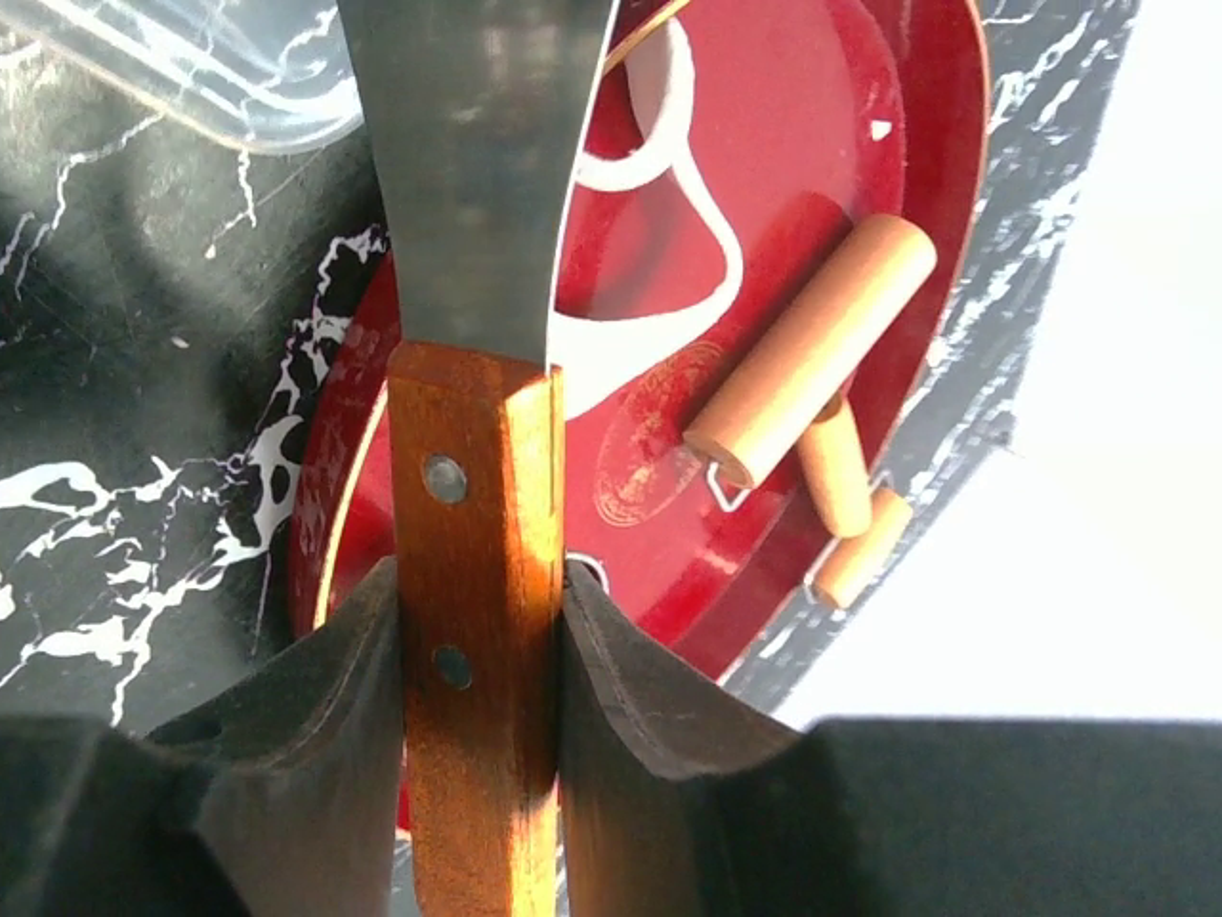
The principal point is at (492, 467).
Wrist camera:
Report the vector from the camera to the wooden rolling pin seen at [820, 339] as three numbers in cm, with axes x right, y up, z backward.
=> (10.9, 4.2, -27.4)
